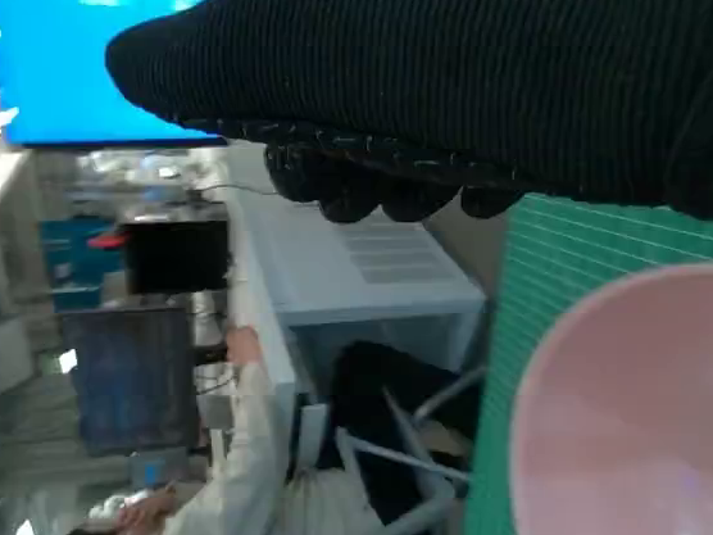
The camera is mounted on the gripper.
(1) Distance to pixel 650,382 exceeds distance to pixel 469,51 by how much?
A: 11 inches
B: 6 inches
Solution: B
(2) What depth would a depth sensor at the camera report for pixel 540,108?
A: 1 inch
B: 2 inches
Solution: B
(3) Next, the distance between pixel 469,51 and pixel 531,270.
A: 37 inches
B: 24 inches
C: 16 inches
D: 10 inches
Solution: C
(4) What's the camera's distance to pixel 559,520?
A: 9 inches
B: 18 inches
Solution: A
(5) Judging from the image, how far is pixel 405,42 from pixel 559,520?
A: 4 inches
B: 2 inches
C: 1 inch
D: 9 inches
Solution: D
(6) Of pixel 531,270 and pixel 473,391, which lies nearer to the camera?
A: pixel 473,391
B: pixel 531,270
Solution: B
